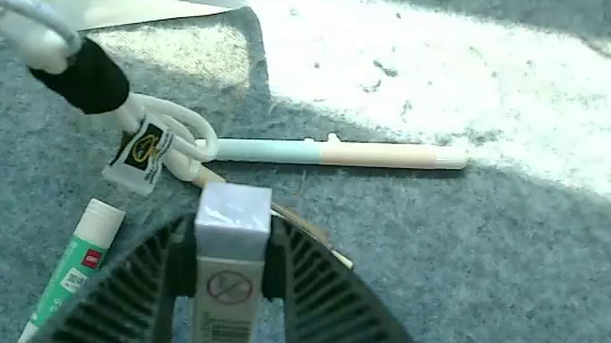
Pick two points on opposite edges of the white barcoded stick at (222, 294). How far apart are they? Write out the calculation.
Actual size ≈ 1.6 cm
Opposite edges: (195, 294), (261, 296)
Apparent size = √((261 − 195)² + (296 − 294)²) = 66 px
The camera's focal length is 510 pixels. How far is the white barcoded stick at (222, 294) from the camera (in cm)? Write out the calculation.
Distance = focal length × actual size / apparent size = 510 × 1.6 / 66 = 12.4 cm
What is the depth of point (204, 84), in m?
0.302
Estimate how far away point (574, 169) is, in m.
0.248
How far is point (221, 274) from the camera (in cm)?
12.0
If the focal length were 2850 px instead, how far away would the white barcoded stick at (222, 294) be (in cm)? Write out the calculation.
Distance = focal length × actual size / apparent size = 2850 × 1.6 / 66 = 69.1 cm
